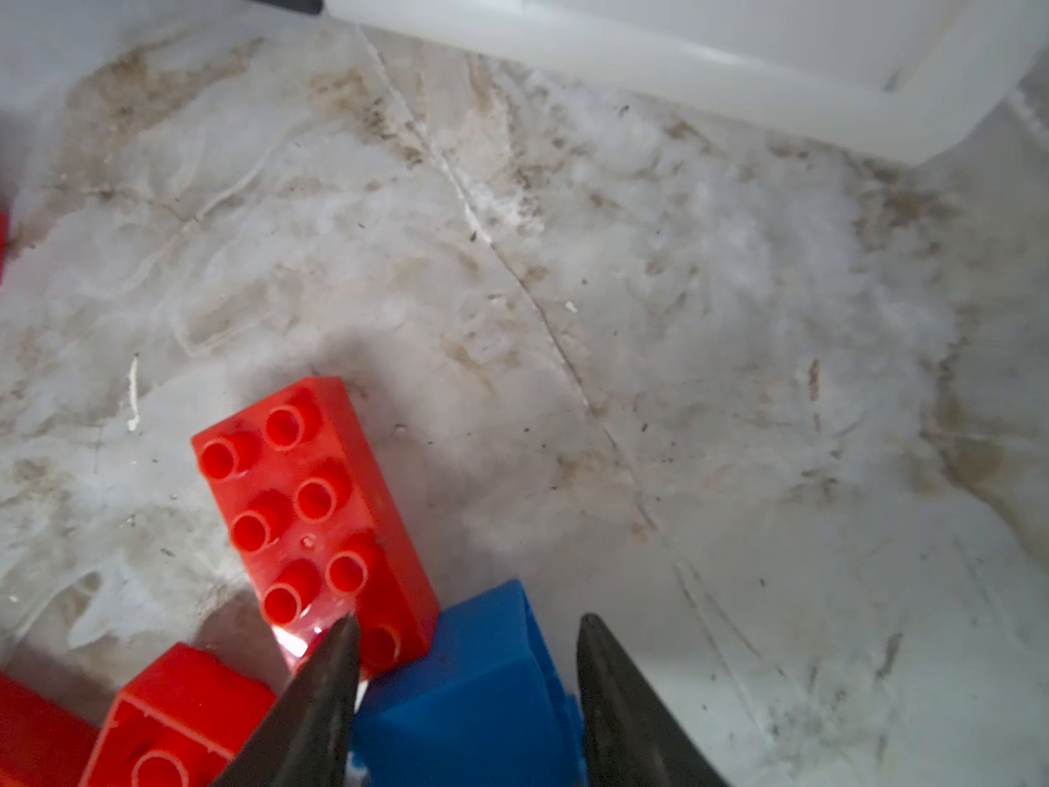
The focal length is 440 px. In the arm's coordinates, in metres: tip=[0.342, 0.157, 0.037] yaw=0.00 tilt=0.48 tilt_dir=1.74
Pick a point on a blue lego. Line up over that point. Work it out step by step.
Blue lego: pixel (463, 696)
Going straight down, the gripper lands at: (464, 641)
Gap right in the picture ≈ 0.001 m
Gap up in the picture ≈ -0.002 m
Picture right, in the arm's axes = (cos(yaw), sin(yaw)) = (cos(0.00), sin(0.00)) = (1.000, 0.000)
Picture up, in the arm's axes = (-sin(yaw), cos(yaw)) = (0.000, 1.000)
Move = gap right * picture right + gap up * picture up = 0.001 * (1.000, 0.000) + (-0.002) * (0.000, 1.000) = (0.001, -0.002) m
New position = tip + move = (0.342, 0.157) + (0.001, -0.002) = (0.343, 0.155) m
Distance to move = sqrt(0.001^2 + (-0.002)^2) = 0.002 m
Lined up before moving (within 0.02 m)? 0.002 < 0.02, so yes
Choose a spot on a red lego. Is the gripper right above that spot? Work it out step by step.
Red lego: pixel (313, 504)
Going straight down, the gripper lands at: (464, 641)
Gap right in the picture ≈ -0.034 m
Gap up in the picture ≈ 0.027 m
Picture right, in the arm's axes = (cos(yaw), sin(yaw)) = (cos(0.00), sin(0.00)) = (1.000, 0.000)
Picture up, in the arm's axes = (-sin(yaw), cos(yaw)) = (0.000, 1.000)
Move = gap right * picture right + gap up * picture up = -0.034 * (1.000, 0.000) + 0.027 * (0.000, 1.000) = (-0.034, 0.027) m
New position = tip + move = (0.342, 0.157) + (-0.034, 0.027) = (0.308, 0.184) m
Distance to move = sqrt((-0.034)^2 + 0.027^2) = 0.043 m
Lined up (within 0.02 m)? 0.043 >= 0.02, so no
